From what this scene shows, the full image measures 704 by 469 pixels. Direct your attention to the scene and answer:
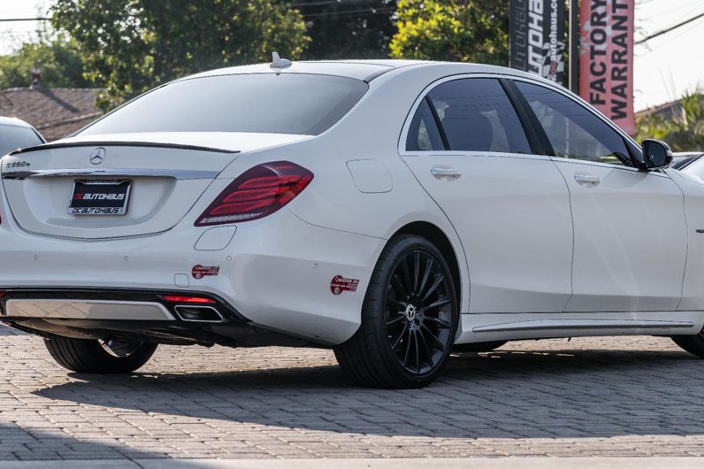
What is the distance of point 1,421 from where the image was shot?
6.26 meters

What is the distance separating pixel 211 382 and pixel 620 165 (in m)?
2.61

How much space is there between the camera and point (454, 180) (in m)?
7.44

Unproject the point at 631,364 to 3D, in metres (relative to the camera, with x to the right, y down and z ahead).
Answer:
(1.64, 0.76, 8.93)

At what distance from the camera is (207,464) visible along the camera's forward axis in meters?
5.30

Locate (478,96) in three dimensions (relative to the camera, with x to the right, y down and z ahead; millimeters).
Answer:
(655, -719, 7934)

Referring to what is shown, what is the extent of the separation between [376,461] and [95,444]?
3.52 ft

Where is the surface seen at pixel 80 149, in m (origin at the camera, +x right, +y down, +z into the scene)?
(-1.24, -0.39, 7.04)

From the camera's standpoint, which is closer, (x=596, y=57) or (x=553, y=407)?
(x=553, y=407)

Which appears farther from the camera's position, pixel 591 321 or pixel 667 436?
pixel 591 321

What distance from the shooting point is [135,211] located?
267 inches

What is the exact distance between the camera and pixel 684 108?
3222 centimetres

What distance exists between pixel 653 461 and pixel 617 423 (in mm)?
922

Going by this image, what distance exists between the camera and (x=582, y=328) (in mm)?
8188

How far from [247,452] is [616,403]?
2190mm

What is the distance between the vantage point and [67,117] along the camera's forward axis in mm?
72010

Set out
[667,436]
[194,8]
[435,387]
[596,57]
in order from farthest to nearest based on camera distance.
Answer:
[194,8]
[596,57]
[435,387]
[667,436]

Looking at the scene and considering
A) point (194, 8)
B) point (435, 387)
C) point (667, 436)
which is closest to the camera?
point (667, 436)

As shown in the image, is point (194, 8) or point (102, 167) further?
point (194, 8)

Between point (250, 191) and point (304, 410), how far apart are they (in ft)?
3.22

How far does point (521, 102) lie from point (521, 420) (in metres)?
2.25

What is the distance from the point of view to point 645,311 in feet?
28.2

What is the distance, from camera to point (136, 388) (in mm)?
7483
